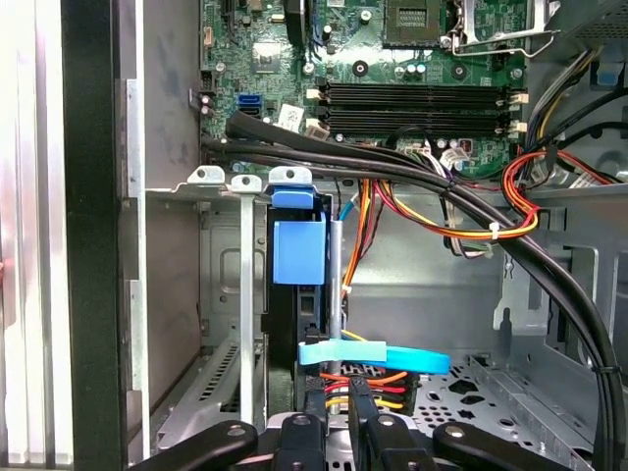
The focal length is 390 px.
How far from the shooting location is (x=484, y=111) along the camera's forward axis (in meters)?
0.29

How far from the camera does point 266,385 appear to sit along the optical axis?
6.63 inches

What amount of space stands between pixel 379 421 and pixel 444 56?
27.3cm

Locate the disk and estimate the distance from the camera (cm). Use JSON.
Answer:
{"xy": [286, 314], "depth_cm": 16.6}

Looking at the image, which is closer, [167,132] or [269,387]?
[269,387]

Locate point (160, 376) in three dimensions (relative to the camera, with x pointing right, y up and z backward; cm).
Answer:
(-8.6, -7.6, -21.5)

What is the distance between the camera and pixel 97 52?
0.455 feet

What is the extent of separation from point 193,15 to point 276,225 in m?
0.21

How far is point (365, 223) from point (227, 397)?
0.430 ft

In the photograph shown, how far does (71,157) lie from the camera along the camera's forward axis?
0.14m

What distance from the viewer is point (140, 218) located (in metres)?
0.15

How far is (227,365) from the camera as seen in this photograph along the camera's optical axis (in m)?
0.26

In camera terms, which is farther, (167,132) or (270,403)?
(167,132)

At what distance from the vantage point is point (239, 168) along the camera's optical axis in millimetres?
298

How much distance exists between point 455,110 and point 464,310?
0.16 m

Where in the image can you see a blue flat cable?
(373,356)

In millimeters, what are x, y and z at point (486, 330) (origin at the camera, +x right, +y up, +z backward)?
(144, -76, -324)

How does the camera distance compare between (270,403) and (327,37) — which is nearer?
(270,403)

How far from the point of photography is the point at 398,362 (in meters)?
0.15
